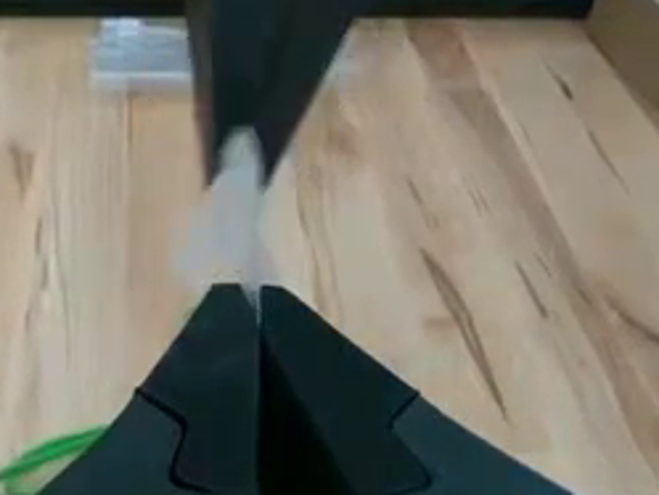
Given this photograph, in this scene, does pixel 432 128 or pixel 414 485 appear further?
pixel 432 128

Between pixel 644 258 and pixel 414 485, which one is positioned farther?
pixel 644 258

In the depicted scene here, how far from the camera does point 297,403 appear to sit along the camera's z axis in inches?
3.06

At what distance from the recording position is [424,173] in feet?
1.603

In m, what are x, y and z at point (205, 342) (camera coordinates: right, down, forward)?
(-0.013, 0.010, 0.086)

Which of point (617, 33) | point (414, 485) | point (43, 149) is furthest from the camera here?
point (617, 33)

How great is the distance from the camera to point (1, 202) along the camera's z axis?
0.425m

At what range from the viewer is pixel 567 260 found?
45.2 cm

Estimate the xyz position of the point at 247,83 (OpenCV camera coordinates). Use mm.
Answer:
(-14, -28, 143)

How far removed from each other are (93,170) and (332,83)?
0.169m

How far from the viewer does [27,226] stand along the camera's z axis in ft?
1.361

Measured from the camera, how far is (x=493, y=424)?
37.4 centimetres

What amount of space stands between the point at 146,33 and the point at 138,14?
0.095 feet

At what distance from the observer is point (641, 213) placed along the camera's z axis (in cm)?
48.7

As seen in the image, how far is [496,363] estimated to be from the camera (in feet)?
1.306

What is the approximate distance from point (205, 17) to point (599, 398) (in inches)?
11.87

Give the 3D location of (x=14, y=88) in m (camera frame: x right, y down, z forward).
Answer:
(-0.192, -0.097, 0.497)

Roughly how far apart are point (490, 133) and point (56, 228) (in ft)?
0.850

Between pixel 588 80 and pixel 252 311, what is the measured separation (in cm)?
52.2

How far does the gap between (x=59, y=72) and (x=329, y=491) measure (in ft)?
1.610

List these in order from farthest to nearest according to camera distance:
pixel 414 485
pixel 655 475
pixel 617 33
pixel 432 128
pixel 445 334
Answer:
pixel 617 33, pixel 432 128, pixel 445 334, pixel 655 475, pixel 414 485

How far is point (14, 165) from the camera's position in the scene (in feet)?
1.465
